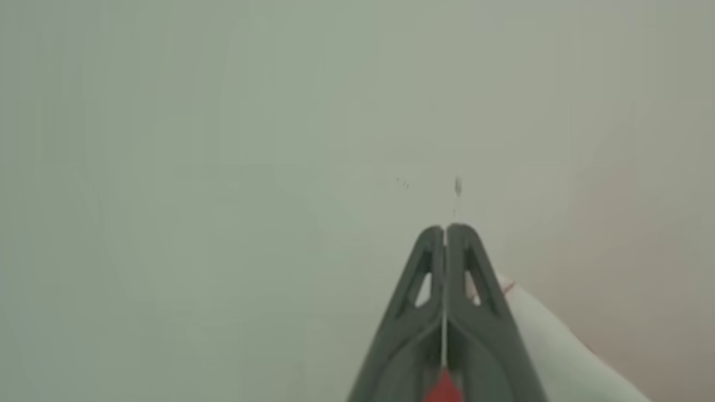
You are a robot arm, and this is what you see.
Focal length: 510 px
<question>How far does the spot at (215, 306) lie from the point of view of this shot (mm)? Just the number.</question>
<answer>277</answer>
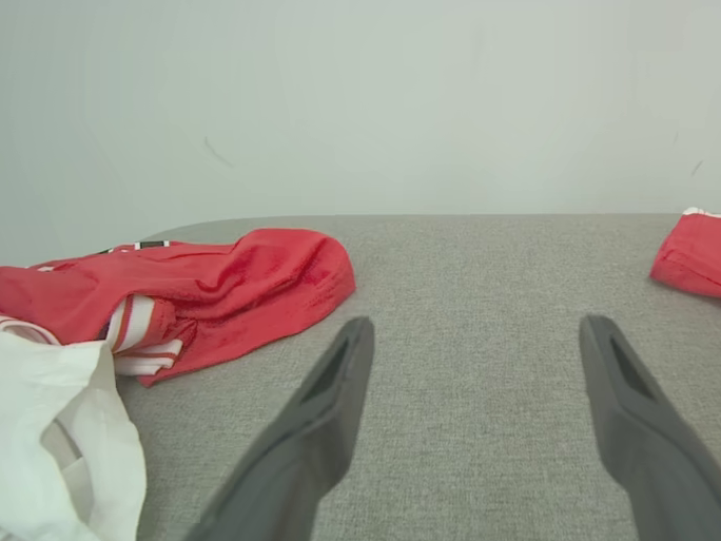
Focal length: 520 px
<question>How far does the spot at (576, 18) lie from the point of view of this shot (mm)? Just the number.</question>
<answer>536</answer>
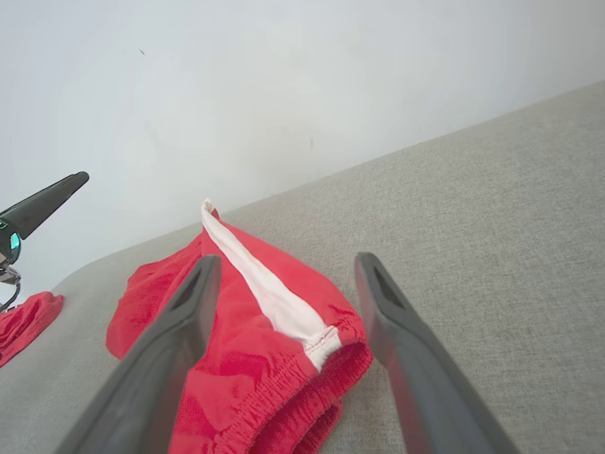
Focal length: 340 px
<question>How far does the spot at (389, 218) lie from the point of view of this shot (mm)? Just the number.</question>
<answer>291</answer>
